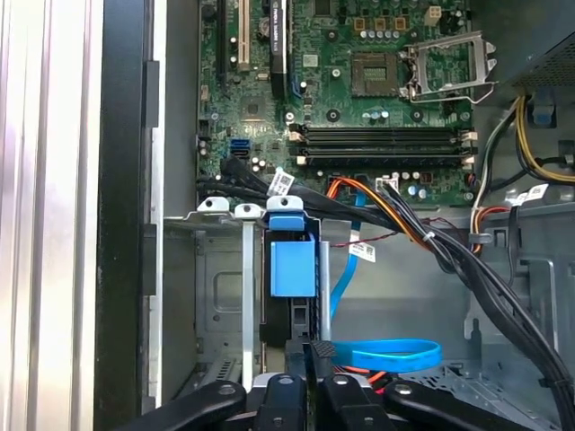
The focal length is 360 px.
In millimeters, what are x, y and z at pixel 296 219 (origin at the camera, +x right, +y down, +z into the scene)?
(5, -1, 168)

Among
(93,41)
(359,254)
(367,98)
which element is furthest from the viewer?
(93,41)

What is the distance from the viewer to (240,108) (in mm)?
317

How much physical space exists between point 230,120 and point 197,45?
0.077 metres

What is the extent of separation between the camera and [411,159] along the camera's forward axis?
291 millimetres

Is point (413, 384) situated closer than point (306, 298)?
Yes

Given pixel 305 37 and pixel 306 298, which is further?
pixel 305 37

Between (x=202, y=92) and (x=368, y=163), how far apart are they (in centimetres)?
15.9

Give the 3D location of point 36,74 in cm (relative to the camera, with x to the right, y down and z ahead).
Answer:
(-24.1, -14.2, 33.9)

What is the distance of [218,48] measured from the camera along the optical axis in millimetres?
317

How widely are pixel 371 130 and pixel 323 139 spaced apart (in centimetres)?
4.3

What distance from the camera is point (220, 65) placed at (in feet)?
1.036

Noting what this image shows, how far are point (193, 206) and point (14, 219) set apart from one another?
0.182 meters

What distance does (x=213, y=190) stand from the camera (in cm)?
28.5

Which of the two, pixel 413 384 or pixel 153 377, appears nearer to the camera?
pixel 413 384

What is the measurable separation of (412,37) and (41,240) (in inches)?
15.30

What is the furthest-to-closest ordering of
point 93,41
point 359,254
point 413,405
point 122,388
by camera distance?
point 93,41
point 359,254
point 122,388
point 413,405

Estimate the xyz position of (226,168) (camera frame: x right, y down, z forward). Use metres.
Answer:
(-0.046, -0.041, 0.279)

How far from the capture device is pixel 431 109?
1.040ft

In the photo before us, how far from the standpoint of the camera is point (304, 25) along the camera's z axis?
12.71 inches

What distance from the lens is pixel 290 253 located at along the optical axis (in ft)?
0.555

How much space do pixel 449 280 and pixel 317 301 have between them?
200 millimetres

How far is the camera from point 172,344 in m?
0.237
